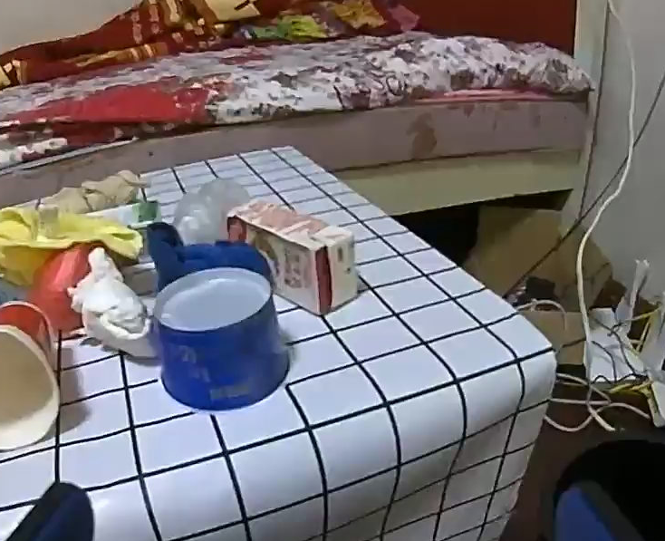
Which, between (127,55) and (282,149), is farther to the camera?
(127,55)

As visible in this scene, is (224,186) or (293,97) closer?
(224,186)

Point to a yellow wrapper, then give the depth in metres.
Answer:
(37, 241), 0.361 metres

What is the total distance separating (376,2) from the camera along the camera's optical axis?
1.569m

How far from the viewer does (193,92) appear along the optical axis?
78.4 centimetres

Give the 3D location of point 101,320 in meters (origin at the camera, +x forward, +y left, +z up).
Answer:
(0.325, 0.144, -0.029)

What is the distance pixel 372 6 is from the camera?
5.093ft

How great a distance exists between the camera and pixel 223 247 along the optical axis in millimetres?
387

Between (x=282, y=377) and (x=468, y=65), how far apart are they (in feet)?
2.693

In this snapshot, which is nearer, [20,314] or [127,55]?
[20,314]

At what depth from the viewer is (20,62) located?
50.03 inches

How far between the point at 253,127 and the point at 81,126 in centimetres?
24.9

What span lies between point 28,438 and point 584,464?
0.512m

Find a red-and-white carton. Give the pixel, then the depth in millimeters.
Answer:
(300, 255), 366 millimeters

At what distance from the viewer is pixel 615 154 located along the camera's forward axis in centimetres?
108.1

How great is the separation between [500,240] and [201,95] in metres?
0.712

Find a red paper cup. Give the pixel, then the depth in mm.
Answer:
(5,377), 261 mm

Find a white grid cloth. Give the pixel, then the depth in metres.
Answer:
(300,490), 0.271 metres

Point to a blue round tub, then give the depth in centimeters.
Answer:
(223, 345), 28.3 centimeters

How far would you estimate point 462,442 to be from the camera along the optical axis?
317mm

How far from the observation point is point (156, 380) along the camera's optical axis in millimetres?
323

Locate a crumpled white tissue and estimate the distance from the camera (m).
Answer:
(110, 304), 0.331 m

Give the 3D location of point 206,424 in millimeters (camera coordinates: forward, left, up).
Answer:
(287, 68, -83)
